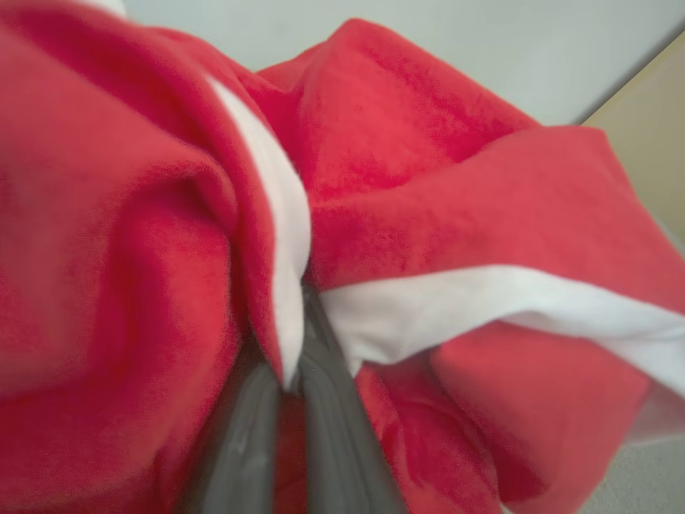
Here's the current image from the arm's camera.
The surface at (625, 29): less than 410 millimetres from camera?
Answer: no
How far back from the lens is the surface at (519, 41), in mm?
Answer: The z-distance from the camera to the surface at (519, 41) is 523 millimetres.
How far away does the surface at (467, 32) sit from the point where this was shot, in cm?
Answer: The camera sees the surface at (467, 32) at a depth of 48.1 centimetres.
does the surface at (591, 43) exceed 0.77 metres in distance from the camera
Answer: no
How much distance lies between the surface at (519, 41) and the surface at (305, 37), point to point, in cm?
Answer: The surface at (519, 41) and the surface at (305, 37) are 31.6 centimetres apart.
